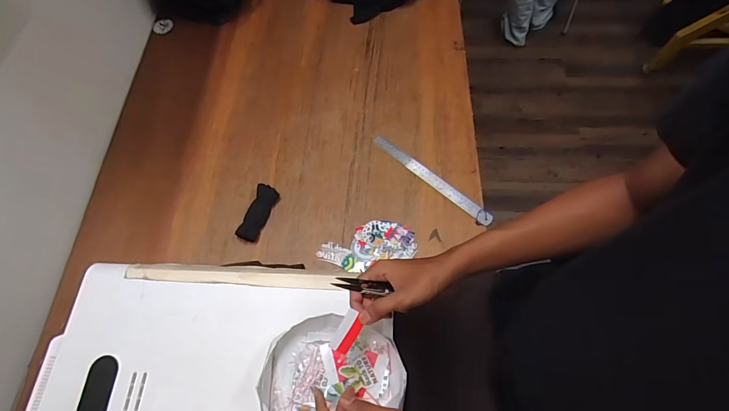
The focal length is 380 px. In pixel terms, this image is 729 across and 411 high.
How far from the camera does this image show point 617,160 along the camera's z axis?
1791 millimetres

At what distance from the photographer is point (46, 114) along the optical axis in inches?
32.99

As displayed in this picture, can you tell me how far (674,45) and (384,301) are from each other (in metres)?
2.263

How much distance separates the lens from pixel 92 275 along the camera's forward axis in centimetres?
61.2

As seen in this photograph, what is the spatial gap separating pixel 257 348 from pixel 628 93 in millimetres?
2208

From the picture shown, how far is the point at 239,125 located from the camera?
3.085 ft

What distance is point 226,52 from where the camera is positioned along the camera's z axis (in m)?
1.049

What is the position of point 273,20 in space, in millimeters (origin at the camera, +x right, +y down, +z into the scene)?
(-271, -549, 1115)

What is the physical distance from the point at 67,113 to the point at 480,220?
970mm

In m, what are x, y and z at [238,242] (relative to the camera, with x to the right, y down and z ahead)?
(-0.269, 0.078, 0.803)

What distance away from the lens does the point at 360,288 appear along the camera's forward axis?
48.5 centimetres

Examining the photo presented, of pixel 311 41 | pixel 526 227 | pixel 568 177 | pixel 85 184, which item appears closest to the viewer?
pixel 526 227

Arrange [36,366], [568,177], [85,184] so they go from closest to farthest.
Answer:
[36,366] → [85,184] → [568,177]

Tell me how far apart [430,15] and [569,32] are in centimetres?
152.9

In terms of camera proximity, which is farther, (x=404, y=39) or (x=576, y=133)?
(x=576, y=133)

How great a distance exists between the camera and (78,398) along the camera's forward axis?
541 millimetres

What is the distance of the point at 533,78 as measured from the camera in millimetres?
2007

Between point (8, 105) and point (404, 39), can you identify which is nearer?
point (8, 105)

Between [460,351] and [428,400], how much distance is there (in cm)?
10.6

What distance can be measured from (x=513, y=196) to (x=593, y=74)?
3.084ft

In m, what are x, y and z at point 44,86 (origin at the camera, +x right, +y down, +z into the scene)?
(-0.700, -0.259, 0.820)

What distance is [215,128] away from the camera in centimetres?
94.5

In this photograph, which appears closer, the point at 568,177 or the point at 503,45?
the point at 568,177
